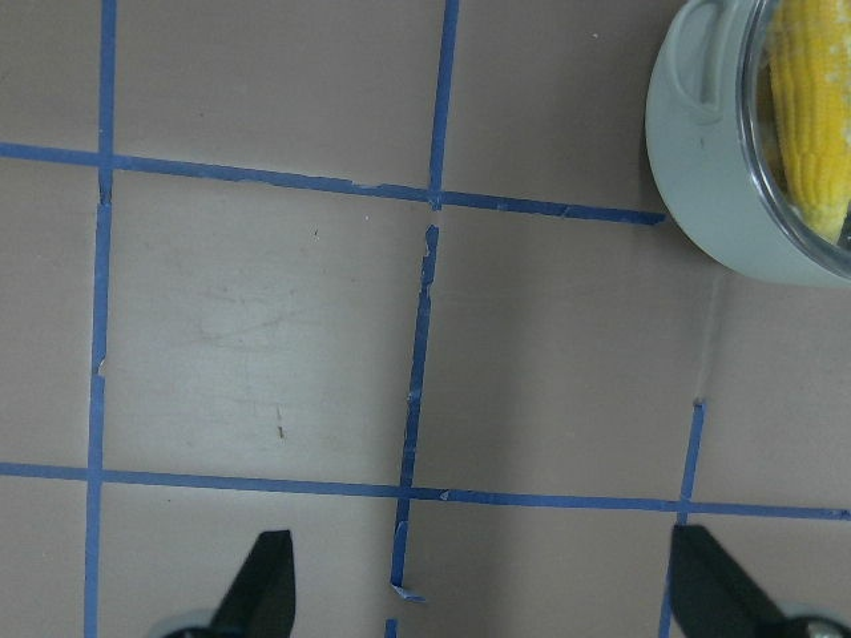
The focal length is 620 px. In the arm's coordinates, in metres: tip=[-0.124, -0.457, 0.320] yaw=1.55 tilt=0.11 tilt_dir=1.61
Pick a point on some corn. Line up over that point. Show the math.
Corn: pixel (811, 29)
Going straight down, the gripper lands at: (403, 351)
Gap right in the picture: about 0.255 m
Gap up in the picture: about 0.211 m
Picture right, in the arm's axes = (cos(yaw), sin(yaw)) = (cos(1.55), sin(1.55)) = (0.021, 1.000)
Picture up, in the arm's axes = (-sin(yaw), cos(yaw)) = (-1.000, 0.021)
Move = gap right * picture right + gap up * picture up = 0.255 * (0.021, 1.000) + 0.211 * (-1.000, 0.021) = (-0.206, 0.259) m
New position = tip + move = (-0.124, -0.457) + (-0.206, 0.259) = (-0.330, -0.198) m
Length of the move = sqrt((-0.206)^2 + 0.259^2) = 0.331 m
Lined up already (within 0.02 m)? 0.331 >= 0.02, so no
